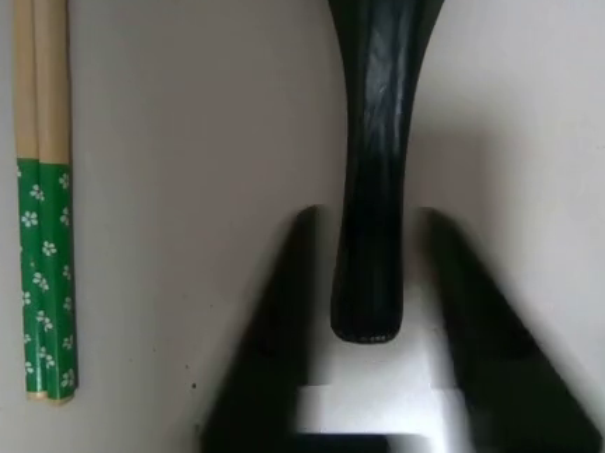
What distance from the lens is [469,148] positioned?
14.2cm

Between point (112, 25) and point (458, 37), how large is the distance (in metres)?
0.106

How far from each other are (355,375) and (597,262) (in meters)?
0.090

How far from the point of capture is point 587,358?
0.152m

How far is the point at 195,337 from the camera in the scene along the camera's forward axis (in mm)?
164

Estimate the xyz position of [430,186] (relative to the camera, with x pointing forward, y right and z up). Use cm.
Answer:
(14.4, 4.1, 1.3)

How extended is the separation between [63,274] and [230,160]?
0.209 ft

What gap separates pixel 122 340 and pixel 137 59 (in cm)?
9.4

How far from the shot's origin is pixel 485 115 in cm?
14.0

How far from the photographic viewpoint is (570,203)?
14.3 centimetres

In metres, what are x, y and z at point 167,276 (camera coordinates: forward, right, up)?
(0.162, -0.046, -0.017)

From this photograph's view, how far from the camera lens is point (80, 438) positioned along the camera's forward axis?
6.62 inches

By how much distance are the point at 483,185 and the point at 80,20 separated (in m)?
0.135

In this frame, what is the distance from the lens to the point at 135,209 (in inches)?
6.26

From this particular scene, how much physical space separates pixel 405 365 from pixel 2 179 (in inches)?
5.71

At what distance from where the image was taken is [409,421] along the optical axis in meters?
0.156

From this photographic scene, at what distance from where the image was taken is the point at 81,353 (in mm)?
163

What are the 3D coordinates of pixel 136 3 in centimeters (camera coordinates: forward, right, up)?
(14.4, -5.0, 6.8)
